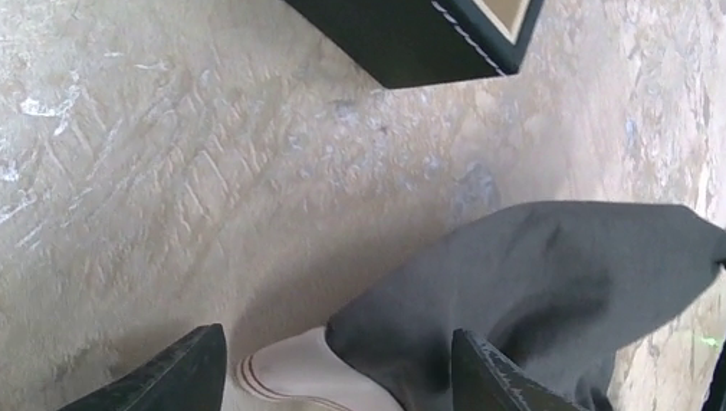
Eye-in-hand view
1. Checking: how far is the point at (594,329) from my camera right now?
About 177 millimeters
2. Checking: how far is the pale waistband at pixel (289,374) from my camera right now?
About 163 millimeters
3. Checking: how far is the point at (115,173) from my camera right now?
About 143 millimeters
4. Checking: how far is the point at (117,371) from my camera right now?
About 145 millimeters
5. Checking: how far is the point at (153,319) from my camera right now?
About 150 millimeters
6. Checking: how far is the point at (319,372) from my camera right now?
About 160 millimeters
